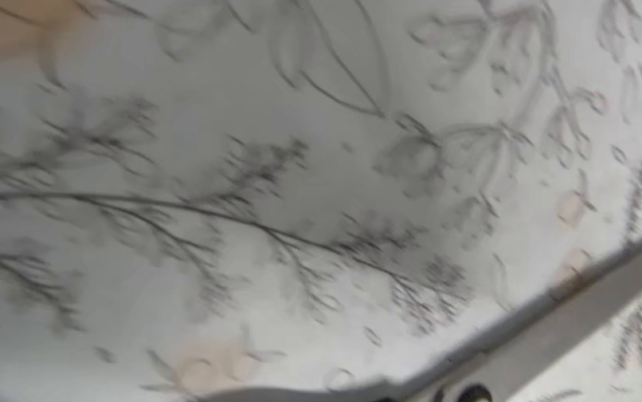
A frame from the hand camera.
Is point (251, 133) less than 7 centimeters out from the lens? No.
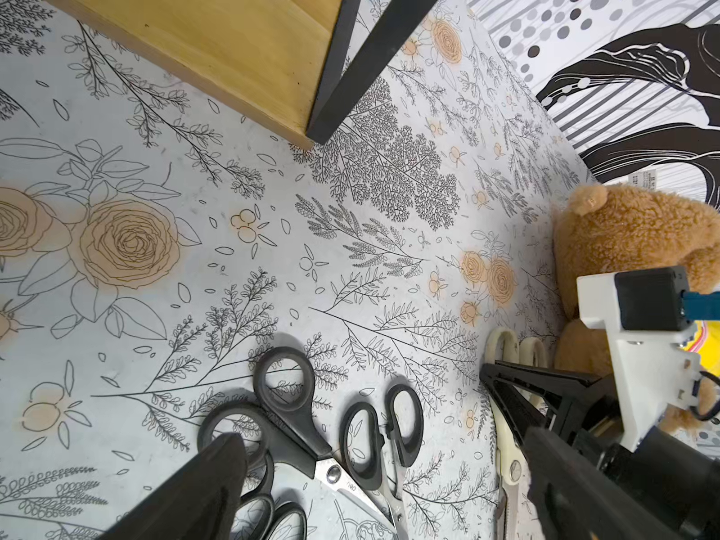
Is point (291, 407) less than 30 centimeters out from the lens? Yes.
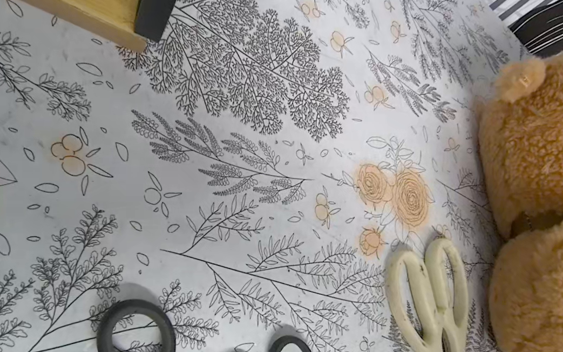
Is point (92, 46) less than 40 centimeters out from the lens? Yes.
